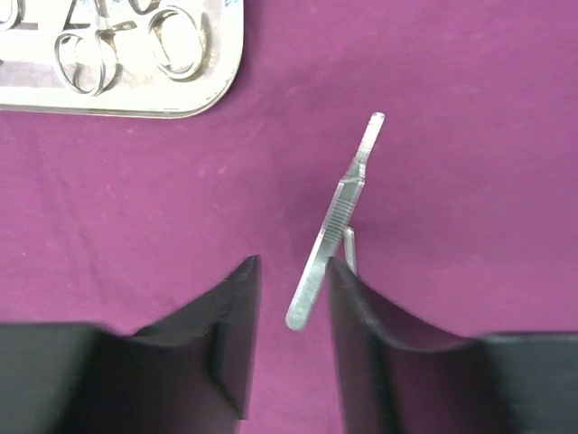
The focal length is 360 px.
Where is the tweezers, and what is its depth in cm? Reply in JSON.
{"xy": [346, 196], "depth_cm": 16.9}
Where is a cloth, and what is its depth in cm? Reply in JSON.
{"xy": [127, 214], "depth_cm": 19.2}
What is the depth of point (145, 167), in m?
0.180
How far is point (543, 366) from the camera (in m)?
0.032
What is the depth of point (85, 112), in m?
0.173
